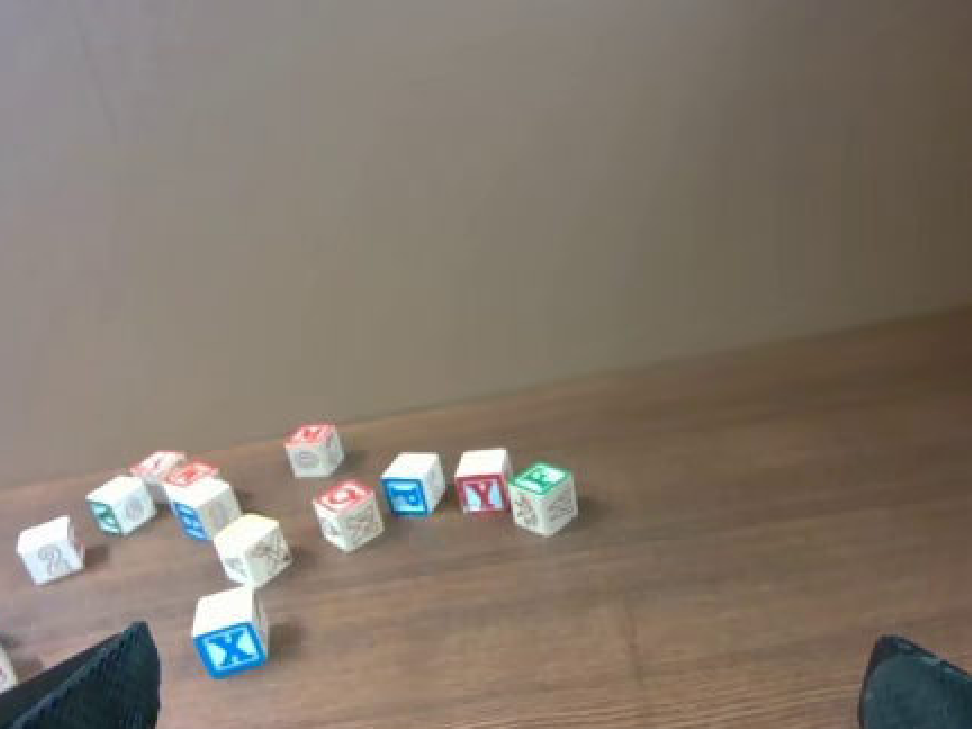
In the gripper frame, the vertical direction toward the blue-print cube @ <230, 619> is down.
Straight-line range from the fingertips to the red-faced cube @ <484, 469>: 15 inches.
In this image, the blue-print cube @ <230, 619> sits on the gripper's left.
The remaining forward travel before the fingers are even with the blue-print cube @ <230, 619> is 9 inches.
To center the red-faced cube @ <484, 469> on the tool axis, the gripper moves 1 inch left and 6 inches down.
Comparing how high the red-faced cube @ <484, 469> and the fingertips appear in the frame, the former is higher.
